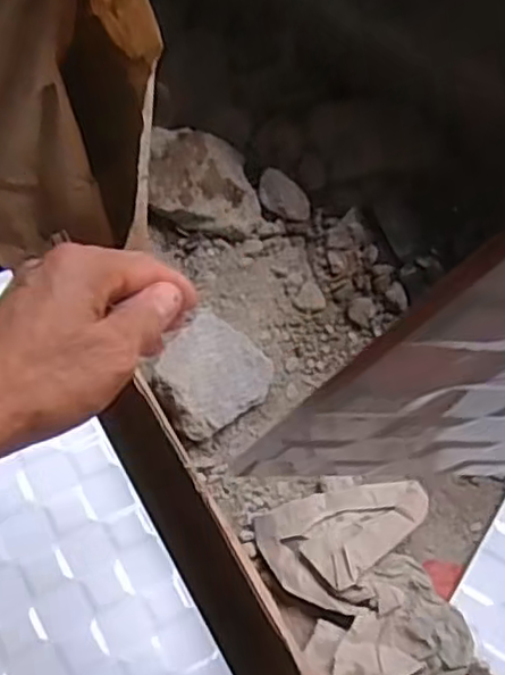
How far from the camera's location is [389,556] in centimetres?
57.1

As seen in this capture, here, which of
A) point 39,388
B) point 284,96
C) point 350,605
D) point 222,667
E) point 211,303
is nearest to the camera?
point 39,388

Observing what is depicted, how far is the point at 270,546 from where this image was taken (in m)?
0.58

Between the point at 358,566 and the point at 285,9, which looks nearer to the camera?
the point at 358,566

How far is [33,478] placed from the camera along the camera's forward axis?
51.2cm

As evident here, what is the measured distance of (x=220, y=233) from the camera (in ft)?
2.33

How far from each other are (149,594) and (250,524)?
0.13m

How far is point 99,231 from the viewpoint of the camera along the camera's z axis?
24.22 inches

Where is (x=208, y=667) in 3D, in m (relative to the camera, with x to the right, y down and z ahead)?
(-0.029, 0.216, 0.478)

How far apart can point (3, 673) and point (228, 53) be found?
593 millimetres

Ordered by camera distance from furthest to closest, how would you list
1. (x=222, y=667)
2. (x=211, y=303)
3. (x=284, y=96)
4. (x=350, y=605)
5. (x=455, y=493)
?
(x=284, y=96) > (x=211, y=303) > (x=455, y=493) > (x=350, y=605) > (x=222, y=667)

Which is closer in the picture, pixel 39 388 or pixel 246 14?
pixel 39 388

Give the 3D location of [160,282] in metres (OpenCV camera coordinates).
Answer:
(-0.045, -0.026, 0.370)

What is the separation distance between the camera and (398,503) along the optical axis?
0.58 m

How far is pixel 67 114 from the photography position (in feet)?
1.83

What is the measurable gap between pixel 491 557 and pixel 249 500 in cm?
19.4

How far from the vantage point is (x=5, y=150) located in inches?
22.68

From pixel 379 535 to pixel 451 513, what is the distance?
7.2 centimetres

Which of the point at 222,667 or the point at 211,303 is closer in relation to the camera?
the point at 222,667

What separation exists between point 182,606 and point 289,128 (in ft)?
1.52

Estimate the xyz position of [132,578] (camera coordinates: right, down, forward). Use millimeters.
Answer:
(-81, 162, 492)

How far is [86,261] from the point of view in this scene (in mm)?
330
